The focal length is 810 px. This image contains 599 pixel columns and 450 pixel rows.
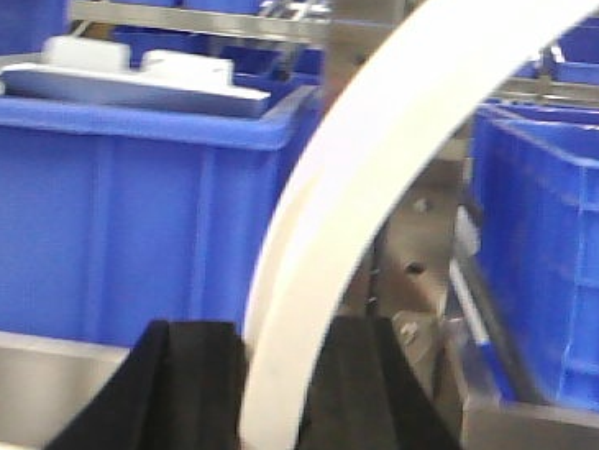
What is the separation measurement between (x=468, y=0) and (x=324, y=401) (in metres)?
0.05

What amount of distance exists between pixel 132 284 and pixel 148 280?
0.01m

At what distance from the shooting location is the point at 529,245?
0.60 metres

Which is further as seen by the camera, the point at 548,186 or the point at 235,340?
the point at 548,186

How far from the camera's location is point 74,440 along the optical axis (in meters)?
0.09

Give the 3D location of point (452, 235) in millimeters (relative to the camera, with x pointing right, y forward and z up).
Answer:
(107, 580, -7)

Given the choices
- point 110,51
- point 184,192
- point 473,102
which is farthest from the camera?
point 110,51

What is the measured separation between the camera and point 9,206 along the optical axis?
0.51 meters

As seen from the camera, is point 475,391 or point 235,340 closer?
point 235,340

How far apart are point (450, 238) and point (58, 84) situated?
316 mm

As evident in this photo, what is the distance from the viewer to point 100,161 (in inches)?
19.71

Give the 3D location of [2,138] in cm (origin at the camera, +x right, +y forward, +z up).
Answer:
(-18.8, 50.3, 5.4)

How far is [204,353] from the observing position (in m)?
0.10

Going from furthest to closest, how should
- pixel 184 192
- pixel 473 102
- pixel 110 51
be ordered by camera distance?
pixel 110 51, pixel 184 192, pixel 473 102

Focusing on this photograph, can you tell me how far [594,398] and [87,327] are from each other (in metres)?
0.32

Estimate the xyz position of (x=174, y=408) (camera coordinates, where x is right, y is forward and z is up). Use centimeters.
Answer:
(-1.5, 9.7, -2.1)

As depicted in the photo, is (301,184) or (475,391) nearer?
(301,184)

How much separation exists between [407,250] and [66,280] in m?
0.24

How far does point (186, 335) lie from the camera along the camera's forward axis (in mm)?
110

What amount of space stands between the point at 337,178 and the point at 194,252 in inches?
16.35

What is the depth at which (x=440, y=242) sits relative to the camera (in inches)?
23.06

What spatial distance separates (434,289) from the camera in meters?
0.60

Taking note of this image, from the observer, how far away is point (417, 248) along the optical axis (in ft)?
1.93
